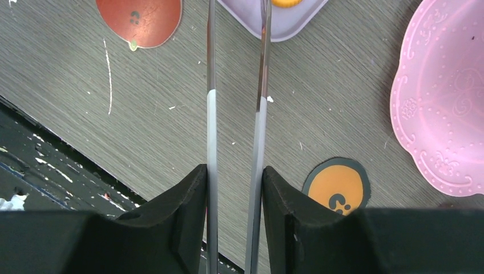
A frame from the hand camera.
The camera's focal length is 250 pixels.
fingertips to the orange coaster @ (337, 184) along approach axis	2.5 in
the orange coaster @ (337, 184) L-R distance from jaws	Right by 4.7 in
